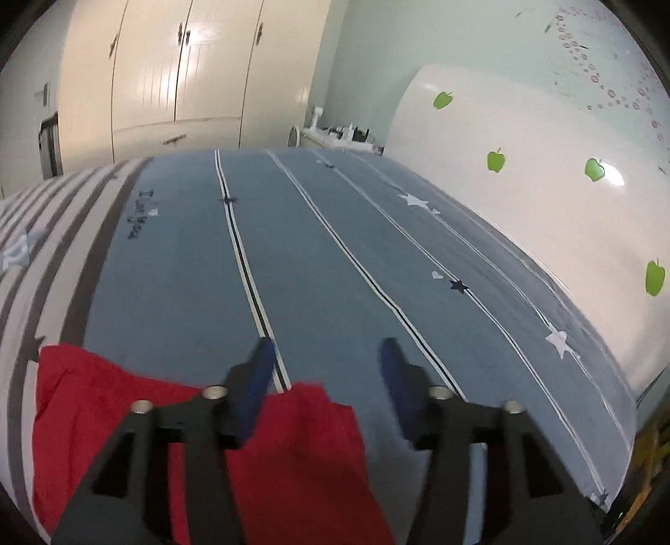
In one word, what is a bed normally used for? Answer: Sleeping
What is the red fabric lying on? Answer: The bed
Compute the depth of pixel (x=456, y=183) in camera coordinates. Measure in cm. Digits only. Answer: 79.5
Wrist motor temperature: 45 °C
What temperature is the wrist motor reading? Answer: 45 °C
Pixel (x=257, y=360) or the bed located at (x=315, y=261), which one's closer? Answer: pixel (x=257, y=360)
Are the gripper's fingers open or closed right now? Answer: The gripper is open.
